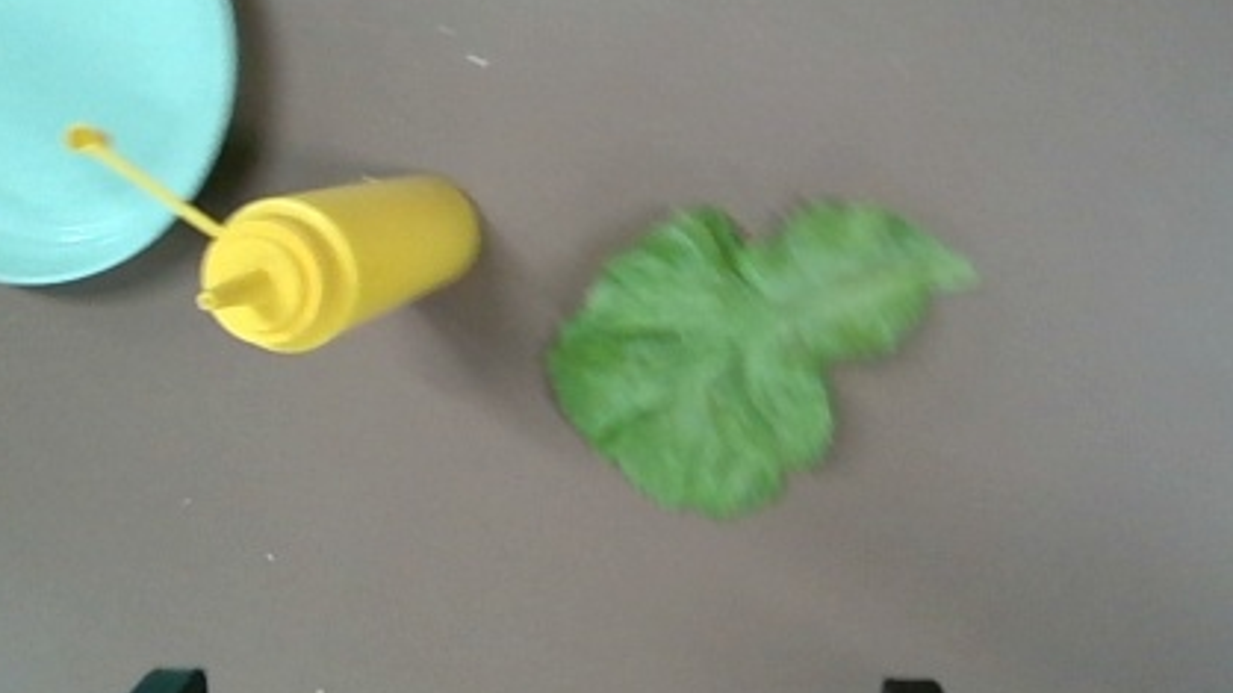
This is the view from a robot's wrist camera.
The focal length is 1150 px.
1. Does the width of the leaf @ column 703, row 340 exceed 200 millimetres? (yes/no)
no
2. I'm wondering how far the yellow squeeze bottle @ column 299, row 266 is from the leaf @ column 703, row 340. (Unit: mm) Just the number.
178
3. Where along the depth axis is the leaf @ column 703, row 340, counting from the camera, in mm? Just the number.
456
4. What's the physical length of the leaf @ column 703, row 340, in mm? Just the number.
142
